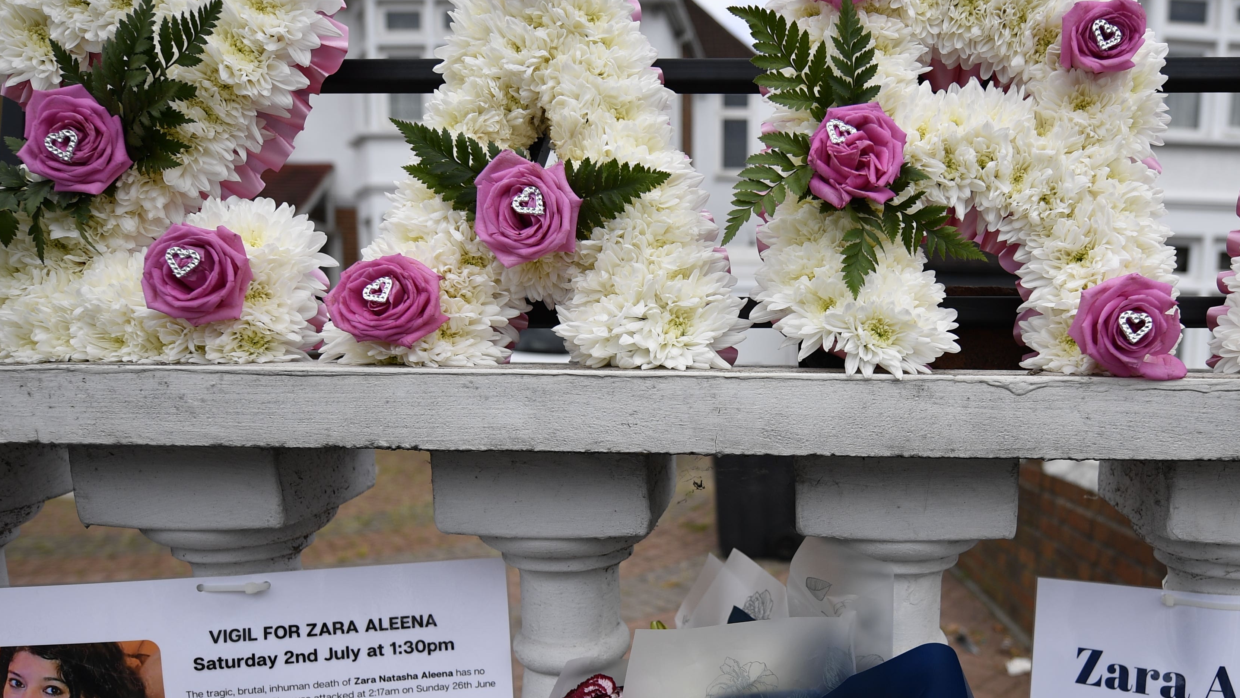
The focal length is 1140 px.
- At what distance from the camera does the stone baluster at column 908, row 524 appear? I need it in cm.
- Approximately 66.4 cm
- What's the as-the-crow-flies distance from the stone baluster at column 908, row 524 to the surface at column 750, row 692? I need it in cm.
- Approximately 13.4 cm
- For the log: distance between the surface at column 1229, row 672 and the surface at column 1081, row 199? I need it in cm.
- Approximately 30.1 cm
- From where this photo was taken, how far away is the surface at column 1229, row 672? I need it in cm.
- Approximately 69.9 cm
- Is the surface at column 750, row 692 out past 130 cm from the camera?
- No
